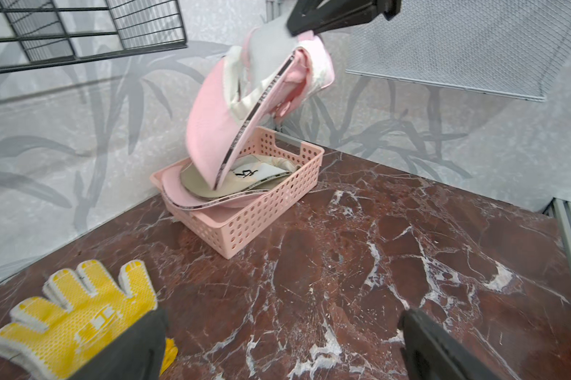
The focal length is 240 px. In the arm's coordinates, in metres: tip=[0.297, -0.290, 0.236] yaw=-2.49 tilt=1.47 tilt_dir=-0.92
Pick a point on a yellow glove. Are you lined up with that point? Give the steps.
Yellow glove: pixel (58, 332)
Where the gripper would land, going straight down: below the picture
Offset right in the picture ~ -0.276 m
Offset up in the picture ~ 0.105 m
Picture right, in the arm's axes = (cos(yaw), sin(yaw)) = (cos(-2.49), sin(-2.49)) = (-0.795, -0.606)
Picture up, in the arm's axes = (-sin(yaw), cos(yaw)) = (0.606, -0.795)
Move = offset right * picture right + offset up * picture up = -0.276 * (-0.795, -0.606) + 0.105 * (0.606, -0.795) = (0.283, 0.084) m
New position = tip + move = (0.297, -0.290) + (0.283, 0.084) = (0.580, -0.206) m
Distance to move = sqrt(0.283**2 + 0.084**2) = 0.295 m
Lined up (within 0.02 m)? 0.295 >= 0.02, so no
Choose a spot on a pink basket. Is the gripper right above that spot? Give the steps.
Pink basket: pixel (227, 228)
Where the gripper would land, going straight down: below the picture
Offset right in the picture ~ -0.084 m
Offset up in the picture ~ 0.219 m
Picture right, in the arm's axes = (cos(yaw), sin(yaw)) = (cos(-2.49), sin(-2.49)) = (-0.795, -0.606)
Picture up, in the arm's axes = (-sin(yaw), cos(yaw)) = (0.606, -0.795)
Move = offset right * picture right + offset up * picture up = -0.084 * (-0.795, -0.606) + 0.219 * (0.606, -0.795) = (0.199, -0.123) m
New position = tip + move = (0.297, -0.290) + (0.199, -0.123) = (0.496, -0.413) m
Distance to move = sqrt(0.199**2 + (-0.123)**2) = 0.234 m
Lined up (within 0.02 m)? 0.234 >= 0.02, so no
